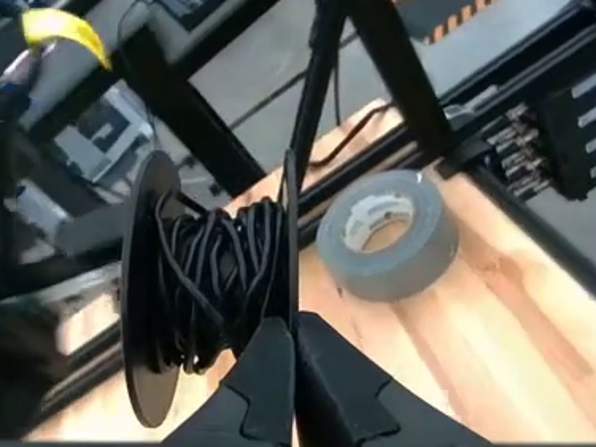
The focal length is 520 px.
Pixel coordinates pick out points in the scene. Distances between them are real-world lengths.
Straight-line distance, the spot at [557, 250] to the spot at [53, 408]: 0.658 m.
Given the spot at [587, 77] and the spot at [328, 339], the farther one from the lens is the spot at [587, 77].
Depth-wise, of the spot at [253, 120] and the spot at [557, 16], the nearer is the spot at [557, 16].
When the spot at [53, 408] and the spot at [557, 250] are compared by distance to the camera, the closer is the spot at [557, 250].
